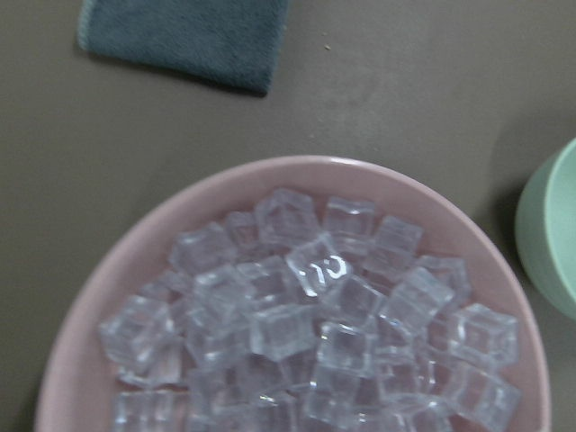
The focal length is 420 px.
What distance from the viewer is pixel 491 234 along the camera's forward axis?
0.982 ft

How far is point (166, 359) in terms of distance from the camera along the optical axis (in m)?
0.189

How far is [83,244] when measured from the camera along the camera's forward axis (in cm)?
24.6

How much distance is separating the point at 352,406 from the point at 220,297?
84mm

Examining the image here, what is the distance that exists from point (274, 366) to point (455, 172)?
19.4 cm

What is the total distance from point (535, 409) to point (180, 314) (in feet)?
0.534

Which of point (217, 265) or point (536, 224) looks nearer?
point (217, 265)

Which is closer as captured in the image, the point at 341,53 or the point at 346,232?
the point at 346,232

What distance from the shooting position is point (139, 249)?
0.166 meters

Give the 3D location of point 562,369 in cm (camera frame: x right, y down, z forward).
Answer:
(19.5, 11.0, 29.5)

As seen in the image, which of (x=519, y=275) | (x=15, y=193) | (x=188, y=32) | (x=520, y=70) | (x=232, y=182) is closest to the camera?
(x=232, y=182)

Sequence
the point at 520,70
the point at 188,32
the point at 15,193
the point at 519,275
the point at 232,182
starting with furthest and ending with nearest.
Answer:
the point at 520,70 > the point at 519,275 > the point at 188,32 > the point at 15,193 > the point at 232,182

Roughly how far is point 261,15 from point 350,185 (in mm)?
158

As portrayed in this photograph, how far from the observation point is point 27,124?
0.822ft

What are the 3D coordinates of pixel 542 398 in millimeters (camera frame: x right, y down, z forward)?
(110, 80, 180)

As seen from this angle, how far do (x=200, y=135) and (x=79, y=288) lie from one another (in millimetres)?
118

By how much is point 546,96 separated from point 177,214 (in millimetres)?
311

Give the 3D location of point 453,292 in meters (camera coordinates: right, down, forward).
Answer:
(0.080, 0.038, 0.202)

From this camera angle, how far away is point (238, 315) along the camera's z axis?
0.194m

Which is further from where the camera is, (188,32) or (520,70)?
(520,70)

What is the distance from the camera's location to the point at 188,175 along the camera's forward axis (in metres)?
0.264

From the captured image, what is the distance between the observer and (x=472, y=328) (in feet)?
0.645

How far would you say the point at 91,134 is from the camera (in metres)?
0.257
